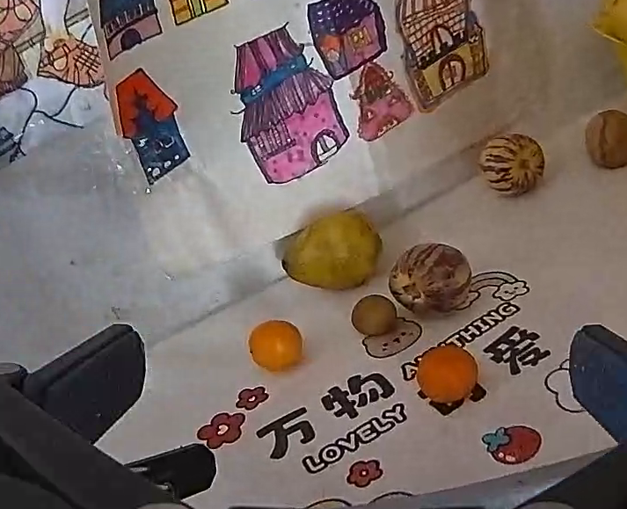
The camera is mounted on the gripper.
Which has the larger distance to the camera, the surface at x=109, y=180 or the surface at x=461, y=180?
surface at x=461, y=180

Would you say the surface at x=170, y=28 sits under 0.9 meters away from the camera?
yes

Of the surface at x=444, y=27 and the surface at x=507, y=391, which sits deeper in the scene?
surface at x=444, y=27

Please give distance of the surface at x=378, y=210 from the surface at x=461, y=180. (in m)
0.081

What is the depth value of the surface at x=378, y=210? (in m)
0.541

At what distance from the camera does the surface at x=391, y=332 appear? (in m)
0.434

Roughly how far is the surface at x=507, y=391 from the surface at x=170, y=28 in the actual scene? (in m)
0.320

